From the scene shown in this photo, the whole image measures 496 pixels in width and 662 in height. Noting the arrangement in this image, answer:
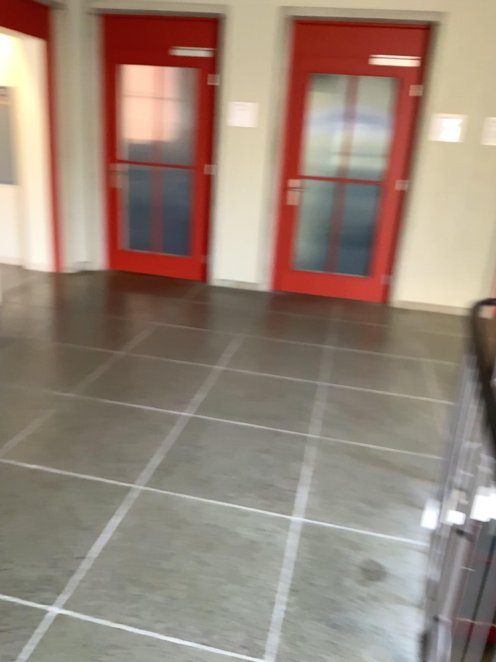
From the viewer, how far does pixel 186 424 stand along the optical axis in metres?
2.90

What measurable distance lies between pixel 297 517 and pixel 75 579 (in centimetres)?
88

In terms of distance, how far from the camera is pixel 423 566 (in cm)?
205

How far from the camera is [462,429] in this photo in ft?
6.82

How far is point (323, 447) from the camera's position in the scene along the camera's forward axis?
2791 millimetres

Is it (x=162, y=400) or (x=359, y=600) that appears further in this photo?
(x=162, y=400)

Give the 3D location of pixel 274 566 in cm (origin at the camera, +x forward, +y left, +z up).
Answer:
(200, -9, -85)

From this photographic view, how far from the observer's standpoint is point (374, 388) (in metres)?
3.51

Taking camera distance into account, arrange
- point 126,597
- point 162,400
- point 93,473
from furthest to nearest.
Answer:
1. point 162,400
2. point 93,473
3. point 126,597

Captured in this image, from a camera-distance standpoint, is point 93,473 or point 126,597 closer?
point 126,597

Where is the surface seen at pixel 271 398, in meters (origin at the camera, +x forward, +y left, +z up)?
(3.26, -0.13, -0.41)

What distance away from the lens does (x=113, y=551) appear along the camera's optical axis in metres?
2.01

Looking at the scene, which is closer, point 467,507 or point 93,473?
point 467,507

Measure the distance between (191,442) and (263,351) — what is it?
1311mm

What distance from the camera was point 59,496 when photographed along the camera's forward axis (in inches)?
89.3

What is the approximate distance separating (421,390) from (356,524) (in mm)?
1493

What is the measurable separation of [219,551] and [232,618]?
0.98 ft

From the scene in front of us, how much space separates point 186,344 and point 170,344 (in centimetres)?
11

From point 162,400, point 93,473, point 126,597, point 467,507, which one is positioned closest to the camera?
point 467,507

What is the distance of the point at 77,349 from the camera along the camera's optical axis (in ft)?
12.3

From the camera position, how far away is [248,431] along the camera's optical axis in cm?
288

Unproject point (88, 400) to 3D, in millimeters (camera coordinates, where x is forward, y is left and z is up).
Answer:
(3061, 887, -395)

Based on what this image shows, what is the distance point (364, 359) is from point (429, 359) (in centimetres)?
49
